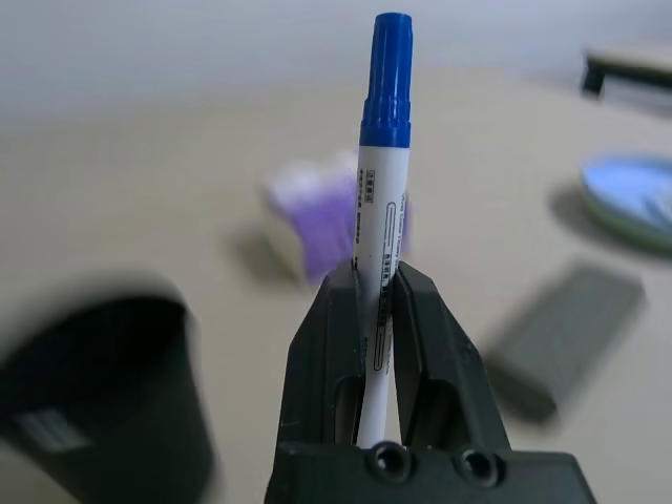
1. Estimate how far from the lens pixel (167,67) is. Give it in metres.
0.821 metres.
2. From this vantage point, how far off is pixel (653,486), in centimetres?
22.2 centimetres.
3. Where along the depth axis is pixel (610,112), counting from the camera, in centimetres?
70.6 centimetres.
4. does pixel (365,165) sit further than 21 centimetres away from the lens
No.
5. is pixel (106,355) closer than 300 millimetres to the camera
Yes.
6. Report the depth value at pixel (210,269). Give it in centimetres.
38.5 centimetres.
